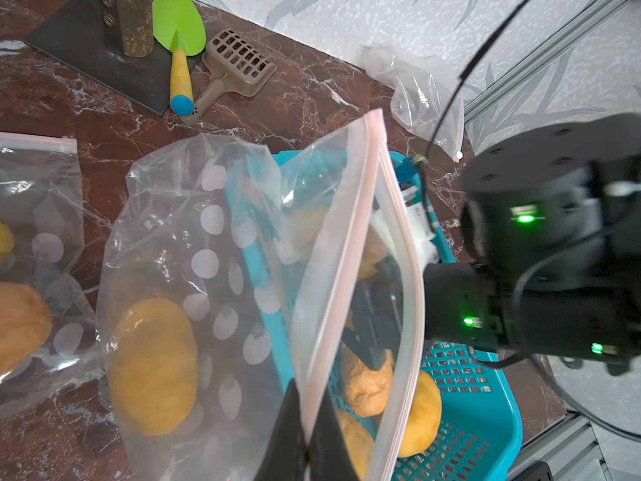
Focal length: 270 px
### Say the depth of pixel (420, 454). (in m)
Pixel (420, 454) sits about 0.311 m away.

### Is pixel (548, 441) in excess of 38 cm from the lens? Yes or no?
yes

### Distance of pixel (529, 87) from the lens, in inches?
The camera is 27.3 in from pixel (529, 87).

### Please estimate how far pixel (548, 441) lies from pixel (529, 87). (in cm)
Approximately 72.9 cm.

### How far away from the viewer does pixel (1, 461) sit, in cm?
Approximately 18.3 cm.

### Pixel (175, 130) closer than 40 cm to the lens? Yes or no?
yes

